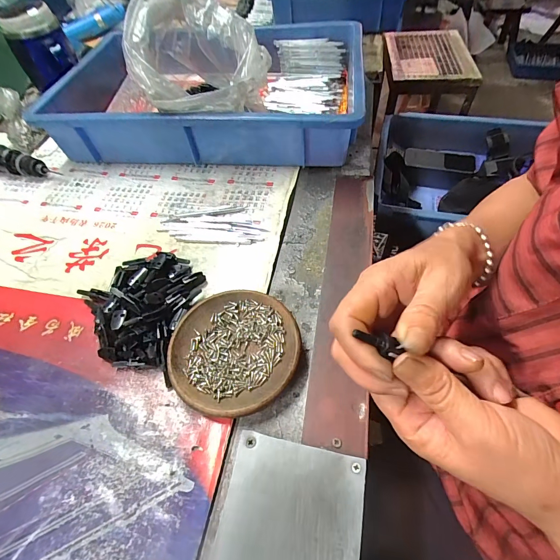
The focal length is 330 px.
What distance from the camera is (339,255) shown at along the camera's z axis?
1.204 feet

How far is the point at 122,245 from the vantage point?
0.398 meters

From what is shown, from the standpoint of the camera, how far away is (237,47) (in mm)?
424

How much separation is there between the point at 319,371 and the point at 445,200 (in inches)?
18.78

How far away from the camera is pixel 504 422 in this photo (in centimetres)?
17.3

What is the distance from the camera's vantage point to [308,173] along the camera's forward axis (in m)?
0.442

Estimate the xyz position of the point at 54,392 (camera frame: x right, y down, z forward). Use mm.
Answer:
(-199, 99, 295)

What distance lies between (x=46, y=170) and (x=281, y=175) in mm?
329

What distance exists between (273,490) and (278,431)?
0.138 ft

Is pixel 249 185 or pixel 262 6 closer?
pixel 249 185

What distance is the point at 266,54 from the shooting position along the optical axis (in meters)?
0.433

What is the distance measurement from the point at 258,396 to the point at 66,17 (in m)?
1.069

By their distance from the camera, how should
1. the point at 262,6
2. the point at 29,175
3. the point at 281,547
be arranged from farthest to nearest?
the point at 262,6 > the point at 29,175 > the point at 281,547

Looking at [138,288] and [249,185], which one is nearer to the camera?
[138,288]

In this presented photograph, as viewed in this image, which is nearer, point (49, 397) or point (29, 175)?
point (49, 397)

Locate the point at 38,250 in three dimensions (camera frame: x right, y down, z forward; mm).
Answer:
(-288, -35, 400)

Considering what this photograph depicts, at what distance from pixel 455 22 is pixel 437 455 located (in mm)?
2498

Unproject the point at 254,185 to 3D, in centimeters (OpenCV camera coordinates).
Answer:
(-3.4, -12.5, 44.0)

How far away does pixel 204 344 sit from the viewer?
0.307 metres

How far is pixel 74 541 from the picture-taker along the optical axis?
0.235 metres

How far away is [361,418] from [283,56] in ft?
1.837

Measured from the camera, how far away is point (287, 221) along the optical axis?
0.393 metres

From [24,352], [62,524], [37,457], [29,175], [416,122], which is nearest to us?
[62,524]
